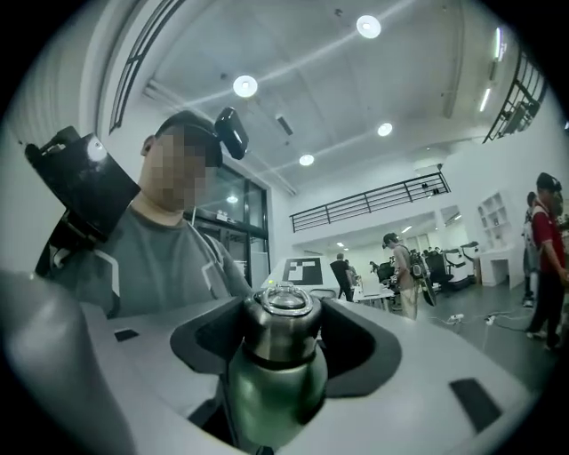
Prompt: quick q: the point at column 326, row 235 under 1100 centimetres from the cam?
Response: yes

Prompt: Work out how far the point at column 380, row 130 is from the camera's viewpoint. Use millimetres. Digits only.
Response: 3560

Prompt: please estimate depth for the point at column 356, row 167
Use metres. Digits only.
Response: 5.46

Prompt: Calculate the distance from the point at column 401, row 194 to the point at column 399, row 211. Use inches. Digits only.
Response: 32

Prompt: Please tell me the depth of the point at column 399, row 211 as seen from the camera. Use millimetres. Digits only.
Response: 3998

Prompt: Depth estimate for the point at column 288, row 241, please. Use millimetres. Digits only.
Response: 6276

